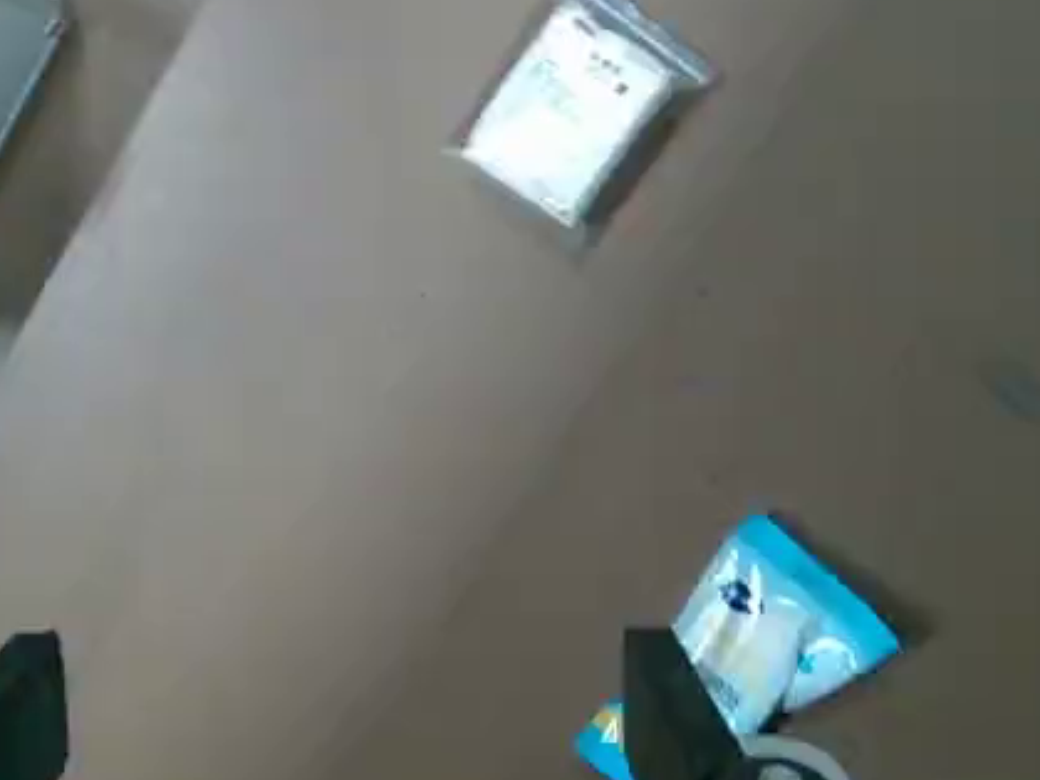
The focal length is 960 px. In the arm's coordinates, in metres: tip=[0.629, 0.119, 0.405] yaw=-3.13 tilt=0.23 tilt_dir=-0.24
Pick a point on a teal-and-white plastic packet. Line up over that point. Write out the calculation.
Teal-and-white plastic packet: at (778, 632)
Spot straight below the gripper: (545, 354)
Error right in the picture ≈ 0.126 m
Error up in the picture ≈ -0.147 m
Picture right, in the arm's axes = (cos(yaw), sin(yaw)) = (cos(-3.13), sin(-3.13)) = (-1.000, -0.012)
Picture up, in the arm's axes = (-sin(yaw), cos(yaw)) = (0.012, -1.000)
Move = error right · picture right + error up · picture up = 0.126 · (-1.000, -0.012) + (-0.147) · (0.012, -1.000) = (-0.128, 0.145) m
Target = tip + move = (0.629, 0.119) + (-0.128, 0.145) = (0.501, 0.264) m
Length of the move = √((-0.128)² + 0.145²) = 0.193 m
Lined up before the move (within 0.02 m)? 0.193 ≥ 0.02, so no
